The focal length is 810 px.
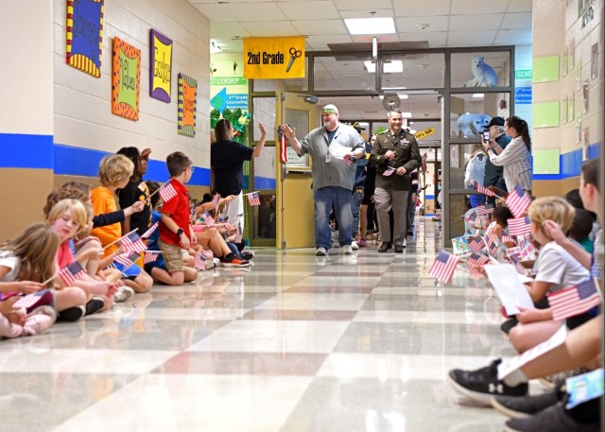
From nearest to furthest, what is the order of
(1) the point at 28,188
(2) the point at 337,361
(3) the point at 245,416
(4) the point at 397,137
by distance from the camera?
(3) the point at 245,416 < (2) the point at 337,361 < (1) the point at 28,188 < (4) the point at 397,137

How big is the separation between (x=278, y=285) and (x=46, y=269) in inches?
92.2

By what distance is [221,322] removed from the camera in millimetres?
3816

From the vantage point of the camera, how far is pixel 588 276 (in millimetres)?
2746

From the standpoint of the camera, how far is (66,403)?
7.48 feet

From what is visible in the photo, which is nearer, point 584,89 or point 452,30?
point 584,89

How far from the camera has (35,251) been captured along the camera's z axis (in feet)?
11.1

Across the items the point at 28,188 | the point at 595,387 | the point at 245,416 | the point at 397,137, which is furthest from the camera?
the point at 397,137

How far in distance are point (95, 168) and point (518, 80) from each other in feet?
22.7

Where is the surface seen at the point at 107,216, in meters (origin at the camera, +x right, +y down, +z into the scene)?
(-1.12, 0.00, 4.66)

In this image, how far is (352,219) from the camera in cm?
910

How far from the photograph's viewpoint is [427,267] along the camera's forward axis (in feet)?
23.6

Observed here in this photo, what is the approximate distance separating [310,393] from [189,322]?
5.18ft

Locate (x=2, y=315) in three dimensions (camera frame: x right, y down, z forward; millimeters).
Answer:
(-1247, 412, 3373)

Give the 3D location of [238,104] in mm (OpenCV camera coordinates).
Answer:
(-886, -1550, 11281)

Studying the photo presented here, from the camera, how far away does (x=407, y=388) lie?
2.43 meters

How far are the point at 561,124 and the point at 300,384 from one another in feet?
16.4

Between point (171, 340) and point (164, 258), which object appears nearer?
point (171, 340)

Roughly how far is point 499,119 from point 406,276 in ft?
9.20

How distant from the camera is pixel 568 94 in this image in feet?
21.4

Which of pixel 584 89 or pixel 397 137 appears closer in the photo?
pixel 584 89

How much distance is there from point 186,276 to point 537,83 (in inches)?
138

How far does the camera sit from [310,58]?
1135 cm
